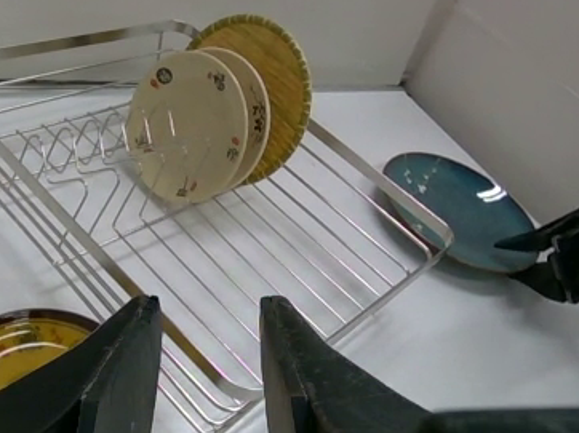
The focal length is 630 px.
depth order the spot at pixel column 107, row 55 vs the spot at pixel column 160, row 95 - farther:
the spot at pixel column 107, row 55
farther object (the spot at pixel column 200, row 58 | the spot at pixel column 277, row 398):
the spot at pixel column 200, row 58
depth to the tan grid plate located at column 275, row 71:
636 millimeters
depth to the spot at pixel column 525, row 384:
649 millimeters
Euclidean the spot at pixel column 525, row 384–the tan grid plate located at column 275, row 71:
405 millimeters
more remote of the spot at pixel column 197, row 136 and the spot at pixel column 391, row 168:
the spot at pixel column 391, row 168
